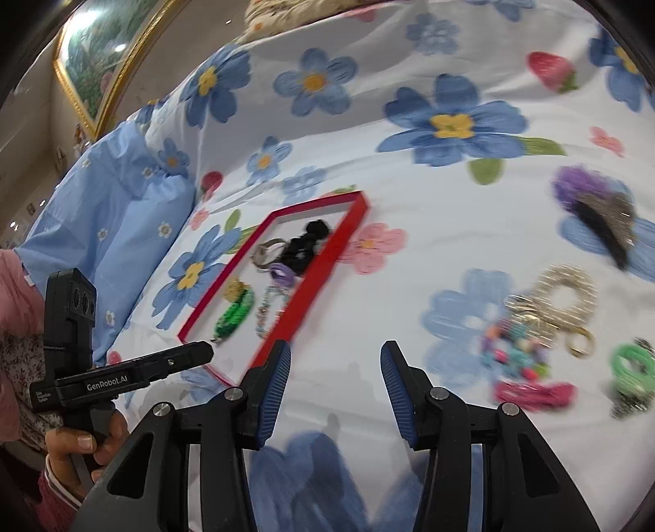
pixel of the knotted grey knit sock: no knotted grey knit sock in this image
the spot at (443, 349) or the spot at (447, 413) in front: the spot at (447, 413)
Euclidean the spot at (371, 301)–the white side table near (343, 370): not visible
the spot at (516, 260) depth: 18 cm
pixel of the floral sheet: (409, 184)
